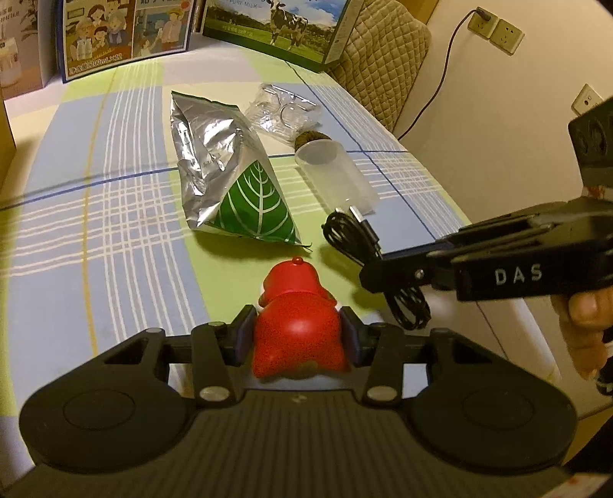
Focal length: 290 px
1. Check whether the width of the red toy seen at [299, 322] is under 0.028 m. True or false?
False.
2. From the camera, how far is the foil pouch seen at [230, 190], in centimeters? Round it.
18 cm, roughly.
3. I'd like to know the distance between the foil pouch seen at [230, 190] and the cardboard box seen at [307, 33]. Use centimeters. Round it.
About 41 cm apart.
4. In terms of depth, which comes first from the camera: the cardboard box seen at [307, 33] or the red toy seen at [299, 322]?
It looks like the red toy is nearer.
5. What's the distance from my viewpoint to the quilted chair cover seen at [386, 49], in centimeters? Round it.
The camera is 64 cm from the quilted chair cover seen at [386, 49].
